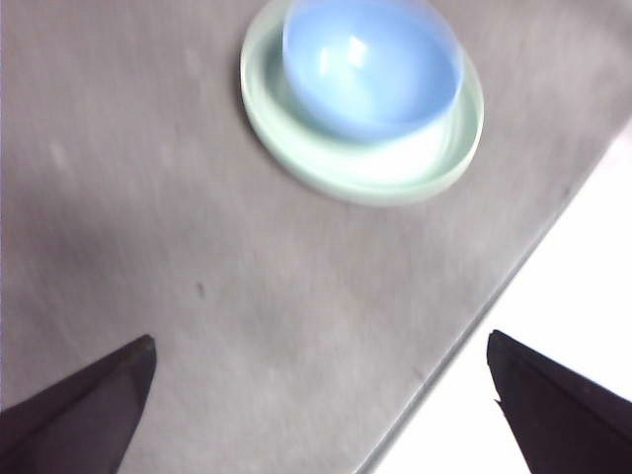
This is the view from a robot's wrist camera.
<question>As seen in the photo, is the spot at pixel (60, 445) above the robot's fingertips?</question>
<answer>no</answer>
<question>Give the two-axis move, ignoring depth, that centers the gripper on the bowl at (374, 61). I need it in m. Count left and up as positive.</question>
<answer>-0.042, +0.077</answer>
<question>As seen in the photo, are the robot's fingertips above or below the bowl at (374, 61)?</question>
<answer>below</answer>
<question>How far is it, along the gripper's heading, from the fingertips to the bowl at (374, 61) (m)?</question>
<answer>0.304</answer>
